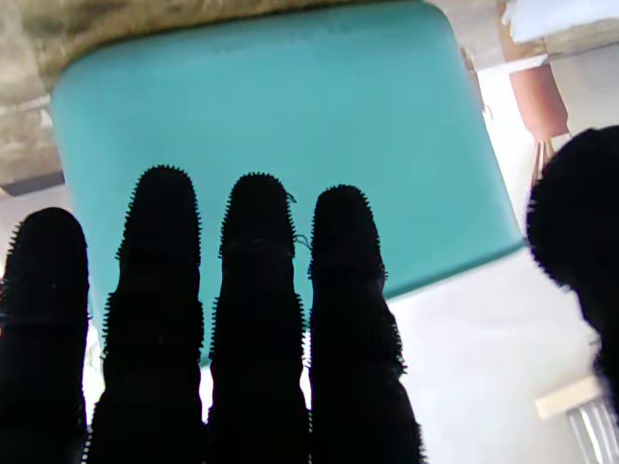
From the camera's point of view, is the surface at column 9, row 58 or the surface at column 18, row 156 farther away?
The surface at column 18, row 156 is deeper.
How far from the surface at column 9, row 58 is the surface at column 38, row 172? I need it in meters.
Looks like 0.246 m.
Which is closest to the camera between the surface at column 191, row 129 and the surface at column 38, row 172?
the surface at column 191, row 129
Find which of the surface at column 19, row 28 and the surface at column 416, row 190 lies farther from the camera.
That would be the surface at column 416, row 190.
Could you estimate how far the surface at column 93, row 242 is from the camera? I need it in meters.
0.206 m from the camera.
